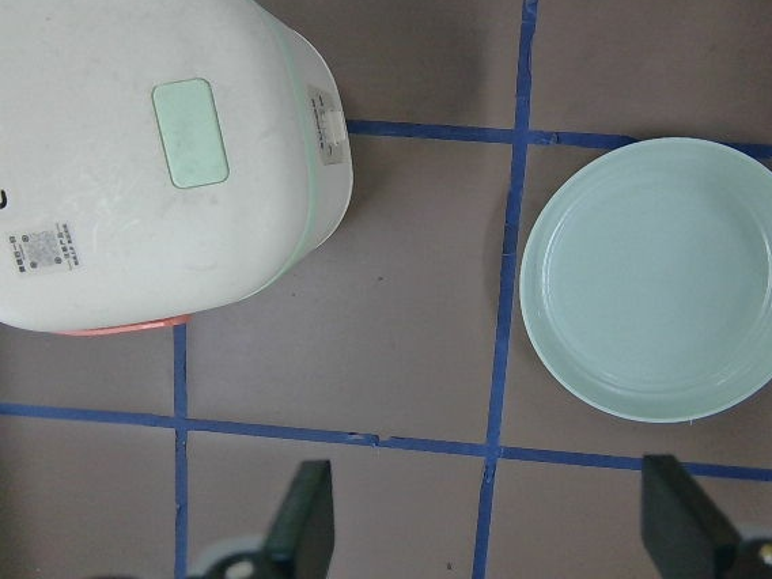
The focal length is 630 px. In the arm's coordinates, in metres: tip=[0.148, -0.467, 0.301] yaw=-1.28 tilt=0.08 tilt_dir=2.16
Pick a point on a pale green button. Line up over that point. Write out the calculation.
Pale green button: at (185, 110)
Going straight down, the gripper lands at: (485, 282)
Error right in the picture ≈ -0.128 m
Error up in the picture ≈ 0.108 m
Picture right, in the arm's axes = (cos(yaw), sin(yaw)) = (cos(-1.28), sin(-1.28)) = (0.287, -0.958)
Picture up, in the arm's axes = (-sin(yaw), cos(yaw)) = (0.958, 0.287)
Move = error right × picture right + error up × picture up = -0.128 × (0.287, -0.958) + 0.108 × (0.958, 0.287) = (0.067, 0.154) m
Goal = tip + move = (0.148, -0.467) + (0.067, 0.154) = (0.215, -0.313) m
Length of the move = √(0.067² + 0.154²) = 0.168 m
Lined up already (within 0.02 m)? 0.168 ≥ 0.02, so no
